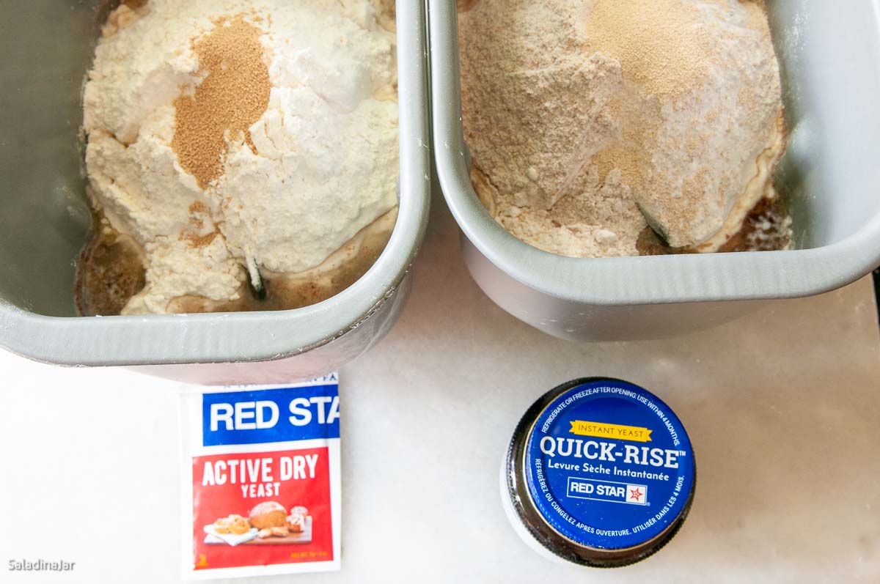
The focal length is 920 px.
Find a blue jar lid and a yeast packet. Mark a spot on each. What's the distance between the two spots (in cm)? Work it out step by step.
Blue jar lid: pixel (603, 470), depth ≈ 33.7 cm
Yeast packet: pixel (260, 479), depth ≈ 36.6 cm
Difference across the image ≈ 13.1 cm
Depth difference = 36.6 - 33.7 = 2.9 cm
Straight-line distance = √(difference across the image² + depth difference²) = √(13.1² + 2.9²) = 13.4 cm
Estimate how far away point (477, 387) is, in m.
0.374
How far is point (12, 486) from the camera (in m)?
0.371
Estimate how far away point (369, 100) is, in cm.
34.9
